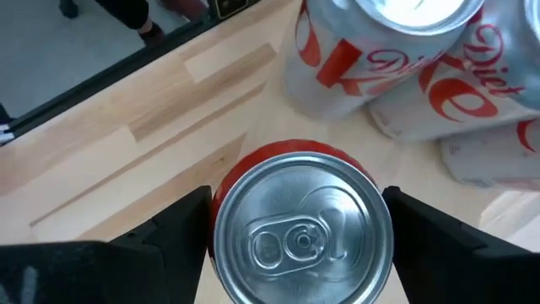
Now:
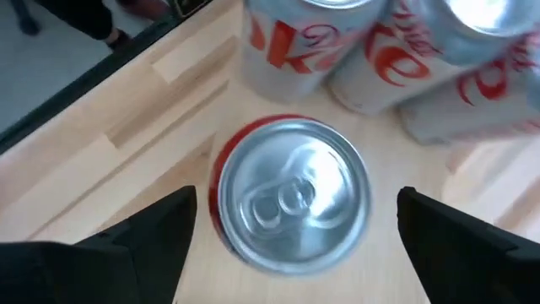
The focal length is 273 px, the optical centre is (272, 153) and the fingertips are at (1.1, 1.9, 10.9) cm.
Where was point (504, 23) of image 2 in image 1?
out of view
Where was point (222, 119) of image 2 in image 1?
[248, 126]
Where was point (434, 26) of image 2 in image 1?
[516, 64]
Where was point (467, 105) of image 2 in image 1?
[527, 150]
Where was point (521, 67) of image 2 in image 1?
out of view
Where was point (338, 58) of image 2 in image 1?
[395, 85]
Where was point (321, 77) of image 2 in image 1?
[366, 100]
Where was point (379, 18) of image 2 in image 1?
[449, 47]
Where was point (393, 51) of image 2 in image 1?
[457, 84]
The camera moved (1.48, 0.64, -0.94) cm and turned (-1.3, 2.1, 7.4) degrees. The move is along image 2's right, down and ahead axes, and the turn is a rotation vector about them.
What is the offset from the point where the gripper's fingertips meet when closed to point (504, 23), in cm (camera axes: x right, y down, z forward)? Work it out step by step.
Same point in image 1: out of view, so can't triangulate
Depth by eye ≈ 10.9 cm
Right of the camera = (x - centre x) × depth / focal length = (504 - 272) × 10.9 / 273 = 9.3 cm
Down from the camera = (y - centre y) × depth / focal length = (23 - 153) × 10.9 / 273 = -5.2 cm
From the fingertips = (right, down, depth) - fingertips = (9.3, -5.2, 10.9) - (1.1, 1.9, 10.9) = (8.2, -7.1, 0.0) cm
Between the fingers? no
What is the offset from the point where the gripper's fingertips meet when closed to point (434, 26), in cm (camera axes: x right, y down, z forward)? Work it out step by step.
Same point in image 1: (516, 64)
Lens distortion: small
With the camera's turn undone = (516, 64) rotated by (1.3, -2.1, -7.4) degrees = (487, 30)
Parallax in x = 487 - 434 = 53 px
Pixels from centre = 487 - 272 = 215 px
Depth = (focal length × move right - pixels from centre × move ahead) / parallax = (273 × 1.48 - 215 × (-0.94)) / 53 = (404.04 - (-202.1)) / 53 = 606.14 / 53 = 11.4 cm
Right of the camera ≈ 6.9 cm
Down from the camera ≈ -5.4 cm
From the fingertips = (right, down, depth) - fingertips = (6.9, -5.4, 11.4) - (1.1, 1.9, 10.9) = (5.8, -7.3, 0.5) cm
Between the fingers? no
